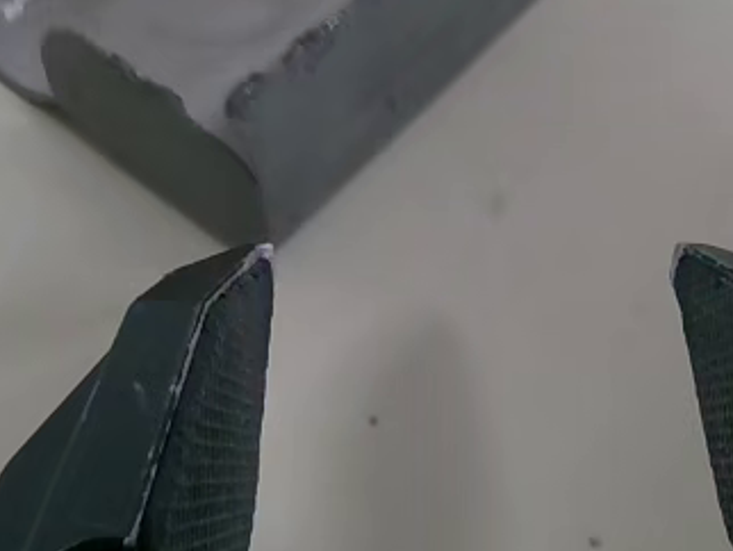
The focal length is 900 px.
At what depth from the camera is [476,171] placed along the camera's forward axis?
171 millimetres

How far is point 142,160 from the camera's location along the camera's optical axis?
0.166 m

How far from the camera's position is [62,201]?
0.549 ft

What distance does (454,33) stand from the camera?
17.6 centimetres

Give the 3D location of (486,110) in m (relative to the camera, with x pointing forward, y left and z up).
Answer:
(0.180, -0.024, 0.033)

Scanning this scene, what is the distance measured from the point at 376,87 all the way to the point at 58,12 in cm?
7.8

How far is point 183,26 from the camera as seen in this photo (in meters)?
0.191

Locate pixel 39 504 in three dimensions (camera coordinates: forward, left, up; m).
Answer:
(0.064, 0.022, -0.016)

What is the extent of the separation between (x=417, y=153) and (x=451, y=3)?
3.1cm

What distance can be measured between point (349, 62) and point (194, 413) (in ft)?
0.326

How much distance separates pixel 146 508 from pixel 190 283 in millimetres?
28

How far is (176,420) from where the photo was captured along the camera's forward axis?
0.068 m

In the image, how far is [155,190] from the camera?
16.9 centimetres

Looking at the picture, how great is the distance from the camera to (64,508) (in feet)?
0.207

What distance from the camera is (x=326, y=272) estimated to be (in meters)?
0.159

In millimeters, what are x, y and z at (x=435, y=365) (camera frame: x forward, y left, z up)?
(148, -11, -14)

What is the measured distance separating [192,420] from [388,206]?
0.100 metres
